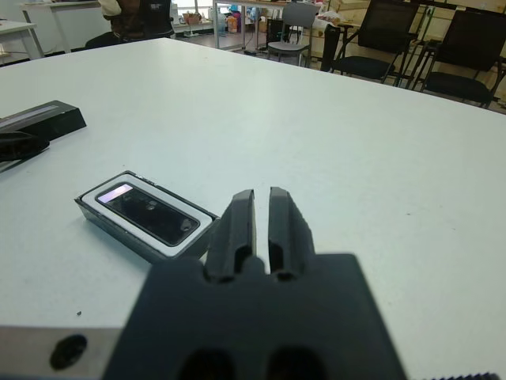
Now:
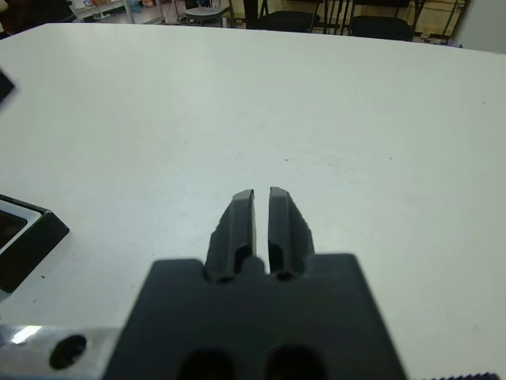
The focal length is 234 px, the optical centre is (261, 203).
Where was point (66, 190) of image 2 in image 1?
[212, 200]
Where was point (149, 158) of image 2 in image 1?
[278, 186]
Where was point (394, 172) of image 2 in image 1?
out of view
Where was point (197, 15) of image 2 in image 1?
[277, 48]
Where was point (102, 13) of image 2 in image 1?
[192, 32]
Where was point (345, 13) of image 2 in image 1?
[423, 67]
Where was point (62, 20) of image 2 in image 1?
[161, 33]
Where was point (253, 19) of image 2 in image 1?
[329, 60]
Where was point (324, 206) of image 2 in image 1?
[456, 273]
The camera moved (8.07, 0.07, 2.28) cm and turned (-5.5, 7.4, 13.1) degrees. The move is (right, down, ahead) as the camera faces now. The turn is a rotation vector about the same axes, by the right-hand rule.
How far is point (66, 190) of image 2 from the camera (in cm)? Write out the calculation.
In image 1: (212, 200)
Lens distortion: small
With the camera's turn undone = (212, 200) rotated by (5.5, -7.4, -13.1) degrees = (177, 192)
Disparity in x = 177 - 66 = 111 px
Pixels from centre = 177 - 261 = -84 px
Depth = (focal length * move right - pixels from centre * move ahead) / disparity = (234 * 8.07 - (-84) * 2.28) / 111 = (1888.38 - (-191.52)) / 111 = 2079.9 / 111 = 18.7 cm
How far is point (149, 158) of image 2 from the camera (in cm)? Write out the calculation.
In image 1: (278, 186)
Lens distortion: small
With the camera's turn undone = (278, 186) rotated by (5.5, -7.4, -13.1) degrees = (241, 163)
Disparity in x = 241 - 149 = 92 px
Pixels from centre = 241 - 261 = -20 px
Depth = (focal length * move right - pixels from centre * move ahead) / disparity = (234 * 8.07 - (-20) * 2.28) / 92 = (1888.38 - (-45.6)) / 92 = 1933.98 / 92 = 21.0 cm
